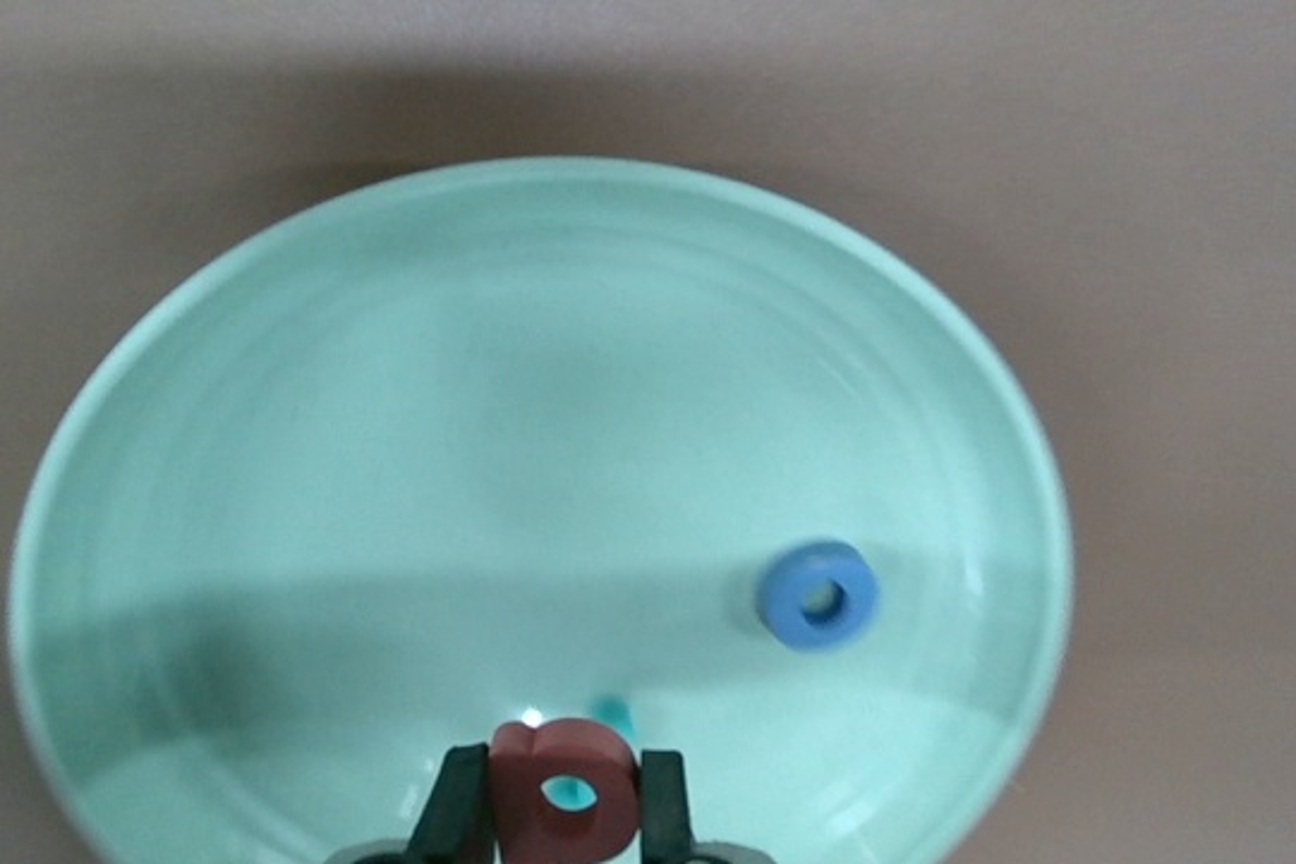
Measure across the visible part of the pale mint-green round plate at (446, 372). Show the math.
Actual size: about 18.3 cm
Edges: (19, 534), (1066, 525)
Apparent size = sqrt((1066 - 19)^2 + (534 - 525)^2) = 1047 px
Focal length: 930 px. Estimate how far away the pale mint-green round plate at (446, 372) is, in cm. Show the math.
Distance = focal length * actual size / apparent size = 930 * 18.3 / 1047 = 16.3 cm
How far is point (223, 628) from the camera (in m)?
0.183
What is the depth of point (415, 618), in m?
0.191
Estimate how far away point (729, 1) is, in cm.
15.4
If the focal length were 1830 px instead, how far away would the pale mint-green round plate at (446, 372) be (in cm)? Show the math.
Distance = focal length * actual size / apparent size = 1830 * 18.3 / 1047 = 32.0 cm
